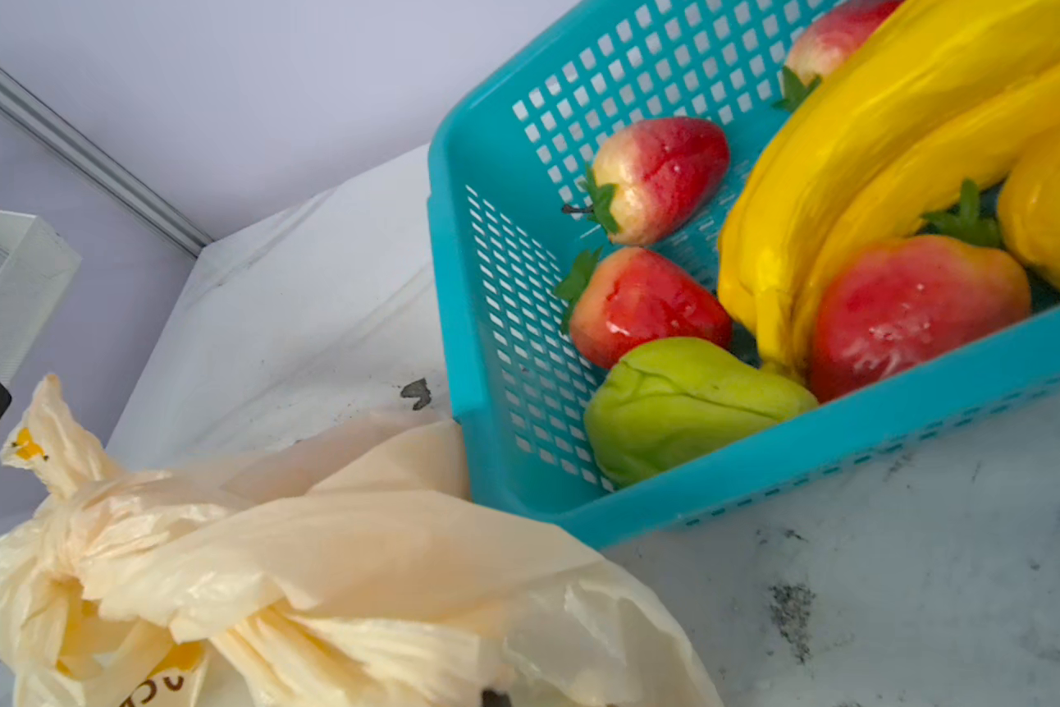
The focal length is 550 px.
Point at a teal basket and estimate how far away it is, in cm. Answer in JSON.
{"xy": [674, 42], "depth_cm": 29.2}
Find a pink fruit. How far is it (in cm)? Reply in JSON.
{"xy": [658, 168], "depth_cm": 28.7}
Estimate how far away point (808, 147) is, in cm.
21.3
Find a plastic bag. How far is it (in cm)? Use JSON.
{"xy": [248, 623], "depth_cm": 10.6}
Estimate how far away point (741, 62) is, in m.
0.297
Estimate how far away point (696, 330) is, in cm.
25.7
